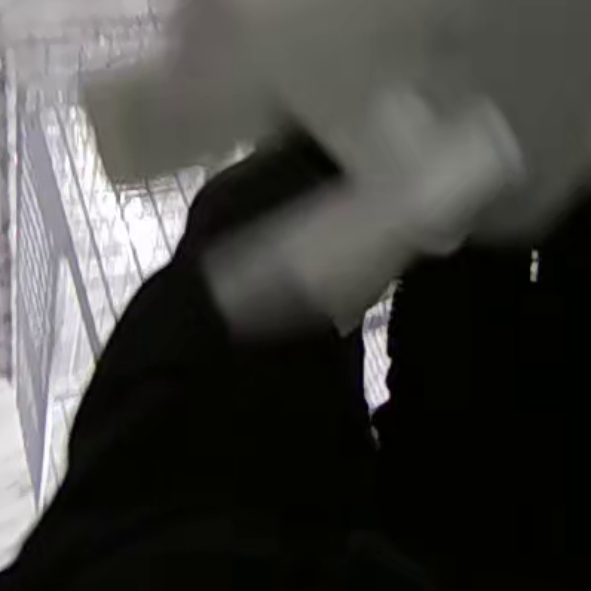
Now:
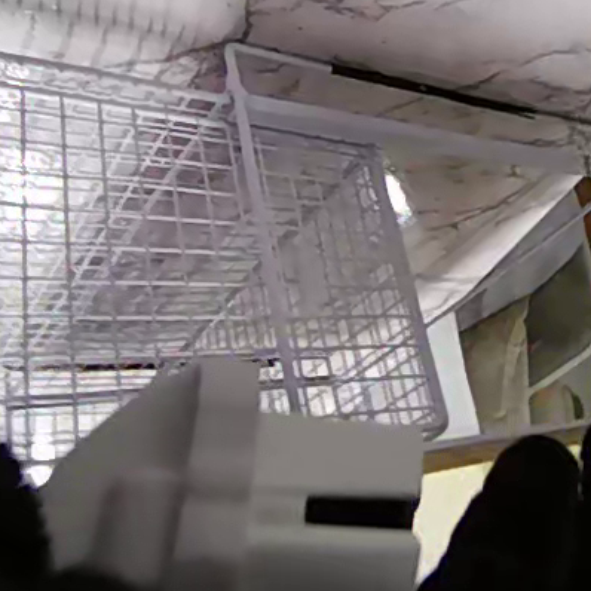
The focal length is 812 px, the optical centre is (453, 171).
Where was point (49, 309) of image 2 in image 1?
hidden
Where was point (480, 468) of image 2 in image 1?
out of view
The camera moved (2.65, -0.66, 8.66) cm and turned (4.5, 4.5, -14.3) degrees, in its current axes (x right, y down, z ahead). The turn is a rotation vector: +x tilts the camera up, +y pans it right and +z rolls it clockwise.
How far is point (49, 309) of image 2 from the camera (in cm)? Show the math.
Same point in image 1: hidden, so can't triangulate
Depth ~ 47.9 cm
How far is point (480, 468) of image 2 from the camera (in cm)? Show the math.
Same point in image 1: out of view, so can't triangulate
Depth ~ 29.3 cm
